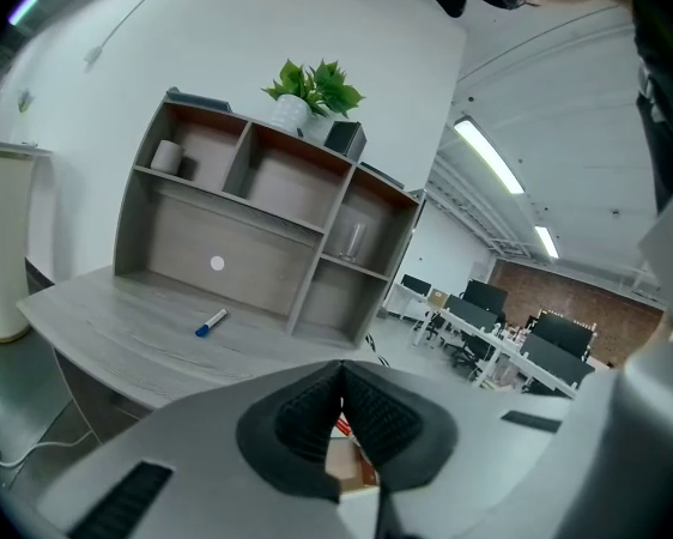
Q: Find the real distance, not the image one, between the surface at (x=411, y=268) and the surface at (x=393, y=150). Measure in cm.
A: 348.0cm
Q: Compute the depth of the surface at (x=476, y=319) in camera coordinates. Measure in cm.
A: 196.8cm
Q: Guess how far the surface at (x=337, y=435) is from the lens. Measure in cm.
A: 26.3cm
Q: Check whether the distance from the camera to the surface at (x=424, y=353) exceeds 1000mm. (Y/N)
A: Y
